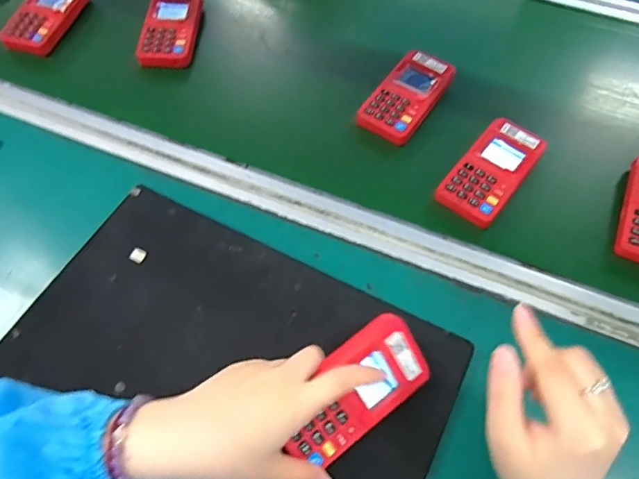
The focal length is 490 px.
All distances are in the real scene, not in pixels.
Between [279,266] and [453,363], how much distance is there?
0.170 meters

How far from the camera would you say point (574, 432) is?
0.264m

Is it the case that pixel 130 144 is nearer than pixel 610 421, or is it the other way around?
pixel 610 421

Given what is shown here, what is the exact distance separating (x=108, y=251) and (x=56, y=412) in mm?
187

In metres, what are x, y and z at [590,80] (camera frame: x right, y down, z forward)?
(0.948, -0.557, 1.711)

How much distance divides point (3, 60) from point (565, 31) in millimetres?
1643

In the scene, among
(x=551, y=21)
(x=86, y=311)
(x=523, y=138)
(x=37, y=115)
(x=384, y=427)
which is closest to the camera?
(x=384, y=427)

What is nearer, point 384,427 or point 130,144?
point 384,427

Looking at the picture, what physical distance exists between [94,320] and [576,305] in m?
0.425

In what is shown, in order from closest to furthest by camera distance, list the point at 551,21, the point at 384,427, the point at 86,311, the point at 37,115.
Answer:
the point at 384,427 → the point at 86,311 → the point at 37,115 → the point at 551,21

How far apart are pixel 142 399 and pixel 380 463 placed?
0.579 ft

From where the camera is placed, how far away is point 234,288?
0.434m

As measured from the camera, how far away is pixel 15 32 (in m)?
0.584

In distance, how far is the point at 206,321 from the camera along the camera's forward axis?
0.423 metres

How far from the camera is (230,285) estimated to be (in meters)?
0.435

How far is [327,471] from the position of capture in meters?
0.352

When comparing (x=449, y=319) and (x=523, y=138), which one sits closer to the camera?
(x=449, y=319)

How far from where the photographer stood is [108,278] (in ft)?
1.432

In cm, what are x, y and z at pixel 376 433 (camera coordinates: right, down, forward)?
(4.2, 14.5, 36.7)

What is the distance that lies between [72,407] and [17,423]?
0.032m

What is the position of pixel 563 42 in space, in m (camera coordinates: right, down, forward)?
(0.818, -0.660, 1.640)

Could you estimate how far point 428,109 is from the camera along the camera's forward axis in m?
0.539

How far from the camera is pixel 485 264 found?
0.457 meters
